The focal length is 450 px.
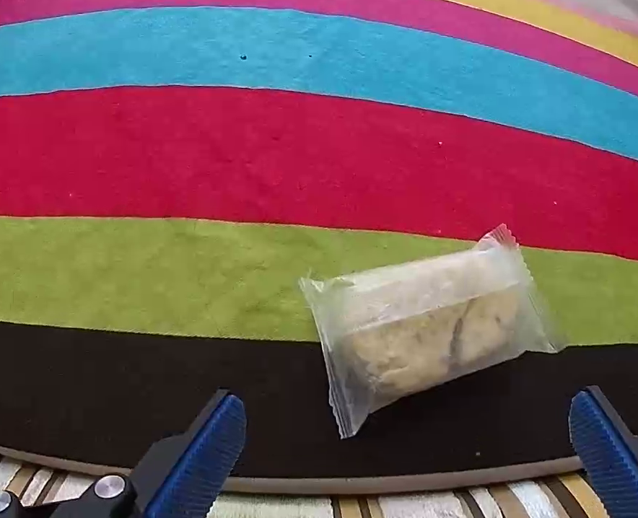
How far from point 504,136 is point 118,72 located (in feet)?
0.628

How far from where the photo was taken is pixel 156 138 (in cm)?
17.4

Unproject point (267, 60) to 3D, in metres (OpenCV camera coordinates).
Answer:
(-0.028, -0.095, 0.198)

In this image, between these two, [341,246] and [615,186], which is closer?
[341,246]

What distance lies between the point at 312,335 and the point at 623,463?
0.337ft

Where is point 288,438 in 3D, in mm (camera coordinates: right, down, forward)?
(-11, 56, 132)

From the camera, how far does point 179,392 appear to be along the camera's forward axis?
135 mm

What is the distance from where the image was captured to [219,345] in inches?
5.64

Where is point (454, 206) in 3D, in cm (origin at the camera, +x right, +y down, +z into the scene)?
(5.5, -2.2, 17.6)

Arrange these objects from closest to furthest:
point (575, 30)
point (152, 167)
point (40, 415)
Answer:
point (40, 415) < point (152, 167) < point (575, 30)

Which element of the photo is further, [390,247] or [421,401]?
[390,247]

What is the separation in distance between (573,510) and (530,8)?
31.4 centimetres

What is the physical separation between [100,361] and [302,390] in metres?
0.070

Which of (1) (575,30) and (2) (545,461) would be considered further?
(1) (575,30)

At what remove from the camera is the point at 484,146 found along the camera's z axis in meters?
0.192

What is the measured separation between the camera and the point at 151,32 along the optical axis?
0.657ft

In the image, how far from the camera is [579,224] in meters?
0.181

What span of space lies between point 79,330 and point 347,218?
10.8 cm

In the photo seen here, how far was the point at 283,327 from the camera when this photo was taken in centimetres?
14.8

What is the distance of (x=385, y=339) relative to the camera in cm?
13.4

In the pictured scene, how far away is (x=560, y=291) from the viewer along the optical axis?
16.5 centimetres

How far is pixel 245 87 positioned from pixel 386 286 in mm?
114

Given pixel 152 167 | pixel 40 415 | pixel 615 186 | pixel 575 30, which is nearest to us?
pixel 40 415
